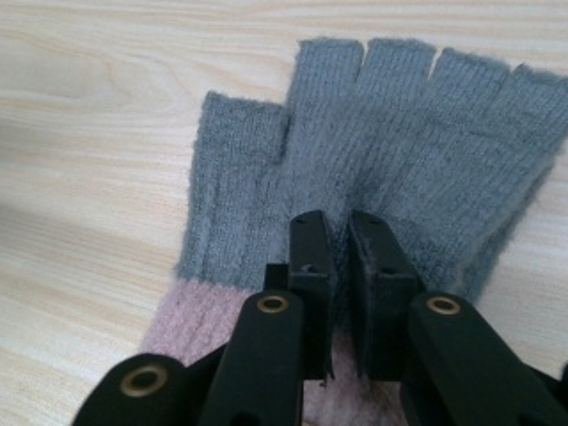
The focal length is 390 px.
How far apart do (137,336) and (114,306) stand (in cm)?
1.7

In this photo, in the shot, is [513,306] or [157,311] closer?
[513,306]

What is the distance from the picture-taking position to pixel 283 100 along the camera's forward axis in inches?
6.86

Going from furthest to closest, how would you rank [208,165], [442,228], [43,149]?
[43,149]
[208,165]
[442,228]

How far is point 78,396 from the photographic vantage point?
0.152 metres

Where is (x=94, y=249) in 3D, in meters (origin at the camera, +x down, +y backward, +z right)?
(0.016, -0.172, -0.083)

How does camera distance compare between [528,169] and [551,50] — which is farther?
[551,50]

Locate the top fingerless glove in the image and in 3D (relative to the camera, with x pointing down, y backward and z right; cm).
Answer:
(400, 149), at (-1.7, -10.3, 3.2)

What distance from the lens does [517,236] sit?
5.18 inches

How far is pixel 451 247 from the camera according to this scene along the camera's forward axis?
9.3cm

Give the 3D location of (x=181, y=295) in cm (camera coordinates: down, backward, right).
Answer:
(2.3, -10.8, -2.8)

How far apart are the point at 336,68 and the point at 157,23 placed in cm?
13.4

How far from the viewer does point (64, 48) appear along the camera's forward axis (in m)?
0.223

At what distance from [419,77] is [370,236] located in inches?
2.39

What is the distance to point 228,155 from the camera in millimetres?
118

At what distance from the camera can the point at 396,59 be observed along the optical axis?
4.61 inches

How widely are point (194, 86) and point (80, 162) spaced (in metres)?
0.067

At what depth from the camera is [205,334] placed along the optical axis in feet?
0.332
